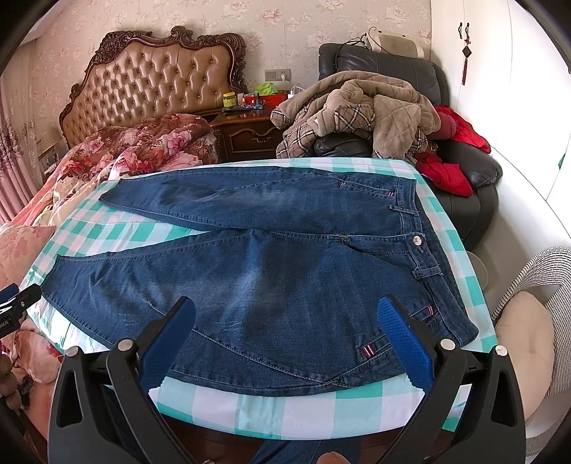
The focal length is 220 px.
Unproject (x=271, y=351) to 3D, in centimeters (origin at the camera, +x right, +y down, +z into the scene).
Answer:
(-2.0, 13.8, 24.1)

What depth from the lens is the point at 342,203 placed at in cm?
40.6

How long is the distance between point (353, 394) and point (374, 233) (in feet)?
0.81

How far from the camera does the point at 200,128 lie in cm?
114.5

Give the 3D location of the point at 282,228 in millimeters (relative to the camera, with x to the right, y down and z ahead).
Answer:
(-8, -14, 363)

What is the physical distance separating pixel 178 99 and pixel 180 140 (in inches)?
20.34

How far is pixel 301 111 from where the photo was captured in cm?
86.3

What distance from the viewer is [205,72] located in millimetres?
1090

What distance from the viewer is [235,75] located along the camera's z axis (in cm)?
113.4

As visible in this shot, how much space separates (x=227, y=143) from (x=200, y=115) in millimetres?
464

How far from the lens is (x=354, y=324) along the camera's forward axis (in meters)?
0.25

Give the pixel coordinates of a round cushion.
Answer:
[525,339]

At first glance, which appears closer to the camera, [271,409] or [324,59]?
[271,409]

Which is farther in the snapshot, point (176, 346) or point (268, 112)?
point (268, 112)

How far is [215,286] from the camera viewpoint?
0.31 metres

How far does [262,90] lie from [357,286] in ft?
4.53

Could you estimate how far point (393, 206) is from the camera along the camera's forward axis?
0.38 meters

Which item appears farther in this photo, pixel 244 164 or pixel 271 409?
pixel 244 164
